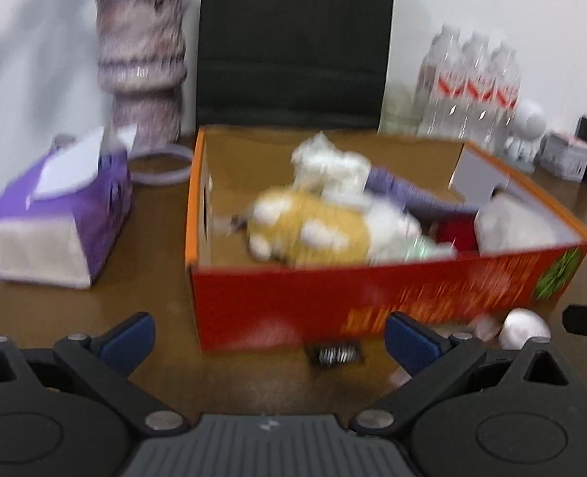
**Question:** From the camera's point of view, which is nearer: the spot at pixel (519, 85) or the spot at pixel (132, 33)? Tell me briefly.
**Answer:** The spot at pixel (132, 33) sits closer.

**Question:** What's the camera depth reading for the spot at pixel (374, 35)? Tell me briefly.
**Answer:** The spot at pixel (374, 35) sits about 0.407 meters away.

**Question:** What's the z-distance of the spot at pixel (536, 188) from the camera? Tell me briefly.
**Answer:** Approximately 0.306 meters.

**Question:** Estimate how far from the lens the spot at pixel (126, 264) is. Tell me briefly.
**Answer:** The depth is 0.271 meters.

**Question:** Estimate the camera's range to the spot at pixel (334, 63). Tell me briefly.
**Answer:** Approximately 0.428 meters.

